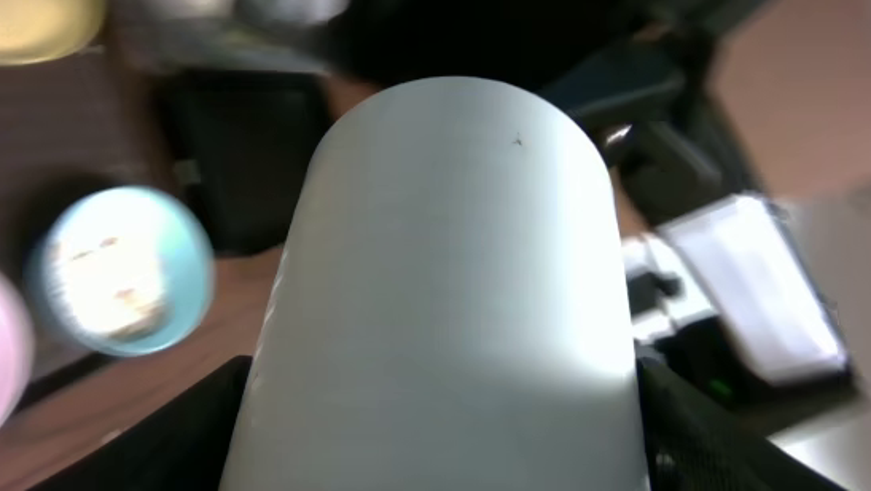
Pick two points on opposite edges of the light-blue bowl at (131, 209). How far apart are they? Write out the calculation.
Real size ≈ 12.4 cm
Edge pixels: (65, 212), (186, 333)
Size in pixels = √((186 − 65)² + (333 − 212)²) = 171 px
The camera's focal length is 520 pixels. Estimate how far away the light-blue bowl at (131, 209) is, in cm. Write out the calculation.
Depth = focal length × real size ÷ size in pixels = 520 × 12.4 ÷ 171 = 37.7 cm
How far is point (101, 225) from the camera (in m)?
0.385
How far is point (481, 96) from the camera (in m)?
0.097
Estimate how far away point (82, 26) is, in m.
0.412
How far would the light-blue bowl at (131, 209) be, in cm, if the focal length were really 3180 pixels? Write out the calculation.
Depth = focal length × real size ÷ size in pixels = 3180 × 12.4 ÷ 171 = 230.6 cm
